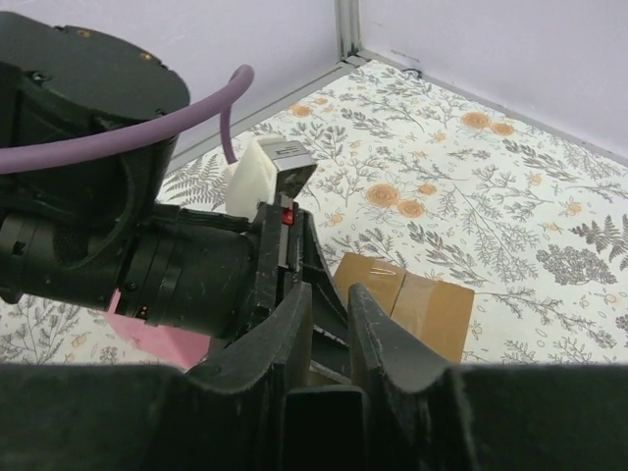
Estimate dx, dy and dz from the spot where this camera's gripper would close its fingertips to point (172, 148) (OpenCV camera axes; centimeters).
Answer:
(-6.0, -5.4, 1.8)

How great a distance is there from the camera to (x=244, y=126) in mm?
657

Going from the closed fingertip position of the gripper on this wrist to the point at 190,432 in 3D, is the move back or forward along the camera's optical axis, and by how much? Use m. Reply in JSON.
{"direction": "back", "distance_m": 0.113}

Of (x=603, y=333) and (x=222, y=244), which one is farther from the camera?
(x=603, y=333)

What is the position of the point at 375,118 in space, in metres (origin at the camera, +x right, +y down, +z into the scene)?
(0.091, -0.173, 0.626)

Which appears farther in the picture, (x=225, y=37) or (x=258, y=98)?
(x=258, y=98)

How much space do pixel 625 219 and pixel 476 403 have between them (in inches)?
21.17

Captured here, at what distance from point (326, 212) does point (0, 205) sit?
0.37 m

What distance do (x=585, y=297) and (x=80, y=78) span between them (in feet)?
1.44

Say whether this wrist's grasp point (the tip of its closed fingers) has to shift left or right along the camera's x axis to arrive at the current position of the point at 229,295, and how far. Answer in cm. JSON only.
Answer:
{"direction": "left", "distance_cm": 4.6}

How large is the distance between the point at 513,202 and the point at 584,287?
0.13 metres

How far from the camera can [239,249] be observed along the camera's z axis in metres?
0.21

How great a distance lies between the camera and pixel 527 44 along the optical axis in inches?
21.76

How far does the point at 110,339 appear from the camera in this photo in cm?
43.0

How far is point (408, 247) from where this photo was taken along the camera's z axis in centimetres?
46.1

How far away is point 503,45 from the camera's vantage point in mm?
580

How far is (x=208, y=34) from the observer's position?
63.2 centimetres

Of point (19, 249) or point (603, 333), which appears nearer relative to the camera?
point (19, 249)

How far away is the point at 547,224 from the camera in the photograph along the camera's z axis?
46.0 cm

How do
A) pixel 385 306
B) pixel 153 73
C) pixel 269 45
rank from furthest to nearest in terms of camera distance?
pixel 269 45 → pixel 385 306 → pixel 153 73

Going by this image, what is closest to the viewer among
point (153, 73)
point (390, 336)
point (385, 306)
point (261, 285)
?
point (390, 336)

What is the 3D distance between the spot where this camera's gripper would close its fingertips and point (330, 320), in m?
0.09

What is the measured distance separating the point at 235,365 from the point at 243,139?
0.58 metres

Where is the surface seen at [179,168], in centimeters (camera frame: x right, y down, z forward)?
(-18.8, -9.4, 60.0)

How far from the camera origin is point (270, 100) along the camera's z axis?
706 mm

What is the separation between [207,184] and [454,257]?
0.33 meters

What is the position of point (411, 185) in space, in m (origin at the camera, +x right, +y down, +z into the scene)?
(0.121, -0.061, 0.523)
